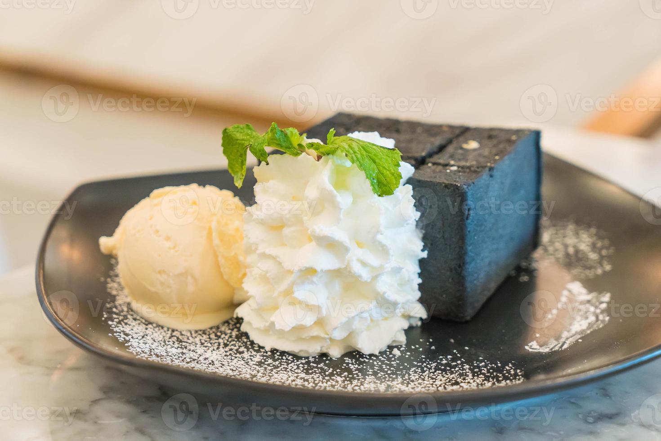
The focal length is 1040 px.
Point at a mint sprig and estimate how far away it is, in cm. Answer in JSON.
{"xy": [295, 146], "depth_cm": 36.6}
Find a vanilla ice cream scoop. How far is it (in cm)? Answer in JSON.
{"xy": [181, 255], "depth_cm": 39.2}
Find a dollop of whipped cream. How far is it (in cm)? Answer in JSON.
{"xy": [330, 257], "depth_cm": 36.3}
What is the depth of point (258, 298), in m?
0.373
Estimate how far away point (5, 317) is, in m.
0.403
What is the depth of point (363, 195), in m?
0.367
